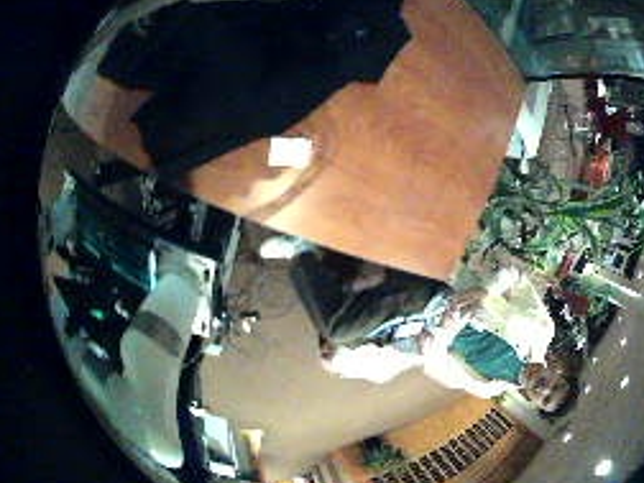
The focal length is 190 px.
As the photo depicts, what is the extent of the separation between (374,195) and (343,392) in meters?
2.245

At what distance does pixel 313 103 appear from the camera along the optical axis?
0.717 feet

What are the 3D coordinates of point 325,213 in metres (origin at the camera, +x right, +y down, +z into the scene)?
(0.005, -0.041, 0.284)

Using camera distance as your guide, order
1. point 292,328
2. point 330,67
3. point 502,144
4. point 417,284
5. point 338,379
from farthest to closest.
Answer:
point 338,379 → point 292,328 → point 417,284 → point 502,144 → point 330,67

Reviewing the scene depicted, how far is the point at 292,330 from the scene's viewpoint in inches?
52.03

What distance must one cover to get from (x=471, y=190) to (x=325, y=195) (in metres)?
0.307

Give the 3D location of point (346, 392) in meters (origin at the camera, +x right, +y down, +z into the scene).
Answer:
(0.143, 1.617, 1.785)

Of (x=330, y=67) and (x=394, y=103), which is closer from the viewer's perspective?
(x=330, y=67)

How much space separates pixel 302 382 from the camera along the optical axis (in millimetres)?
1576

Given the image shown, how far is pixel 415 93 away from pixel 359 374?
2.947 feet

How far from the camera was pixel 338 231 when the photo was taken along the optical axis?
0.298 meters

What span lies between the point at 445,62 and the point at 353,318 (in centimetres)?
74.1

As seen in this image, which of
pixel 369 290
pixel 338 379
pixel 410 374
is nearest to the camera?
pixel 369 290

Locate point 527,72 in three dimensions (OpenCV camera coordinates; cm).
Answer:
(99.7, -89.7, 35.1)

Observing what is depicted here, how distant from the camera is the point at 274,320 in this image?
1.266m

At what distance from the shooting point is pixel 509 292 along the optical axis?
0.540 meters

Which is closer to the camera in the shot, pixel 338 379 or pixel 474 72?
pixel 474 72

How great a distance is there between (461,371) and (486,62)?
107.6cm

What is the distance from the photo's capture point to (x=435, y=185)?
0.292 meters

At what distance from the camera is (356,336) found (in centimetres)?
63.7

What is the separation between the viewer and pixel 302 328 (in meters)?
1.328

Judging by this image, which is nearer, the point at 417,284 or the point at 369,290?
the point at 417,284

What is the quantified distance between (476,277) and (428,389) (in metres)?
3.053
